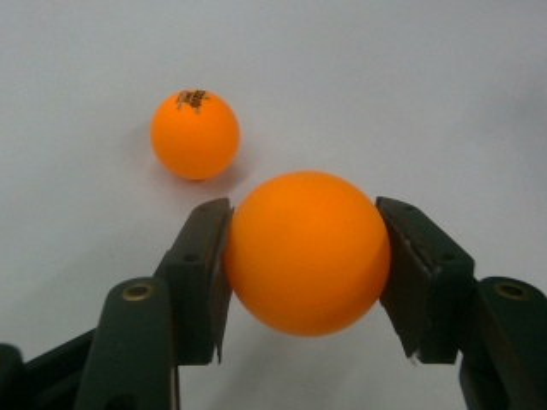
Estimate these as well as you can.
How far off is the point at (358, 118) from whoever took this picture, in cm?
22 cm

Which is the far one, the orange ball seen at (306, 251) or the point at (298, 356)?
the point at (298, 356)

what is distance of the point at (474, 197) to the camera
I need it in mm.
205 mm

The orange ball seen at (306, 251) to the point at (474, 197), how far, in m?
0.17 m

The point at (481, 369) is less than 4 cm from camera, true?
no

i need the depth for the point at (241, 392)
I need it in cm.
14 cm

